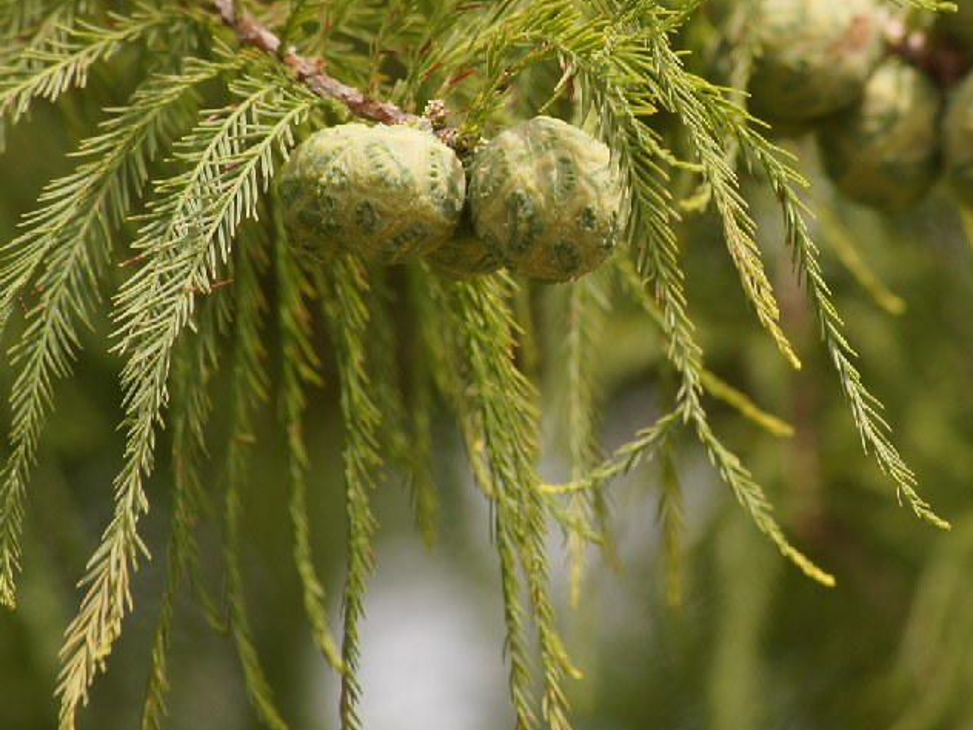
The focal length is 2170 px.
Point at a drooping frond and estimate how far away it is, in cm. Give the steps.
Location: (240, 452)
Edges: (250, 230), (259, 715)
Size in the image = √((259 - 250)² + (715 - 230)²) = 485 px
Real size ≈ 6.9 cm
Depth = focal length × real size / size in the image = 2170 × 6.9 / 485 = 30.9 cm
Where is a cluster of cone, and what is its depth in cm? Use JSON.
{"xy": [966, 120], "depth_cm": 34.0}
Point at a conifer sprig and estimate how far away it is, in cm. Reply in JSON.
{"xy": [154, 334], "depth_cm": 26.1}
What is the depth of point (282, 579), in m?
0.592
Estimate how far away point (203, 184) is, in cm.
26.9
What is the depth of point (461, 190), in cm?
27.8
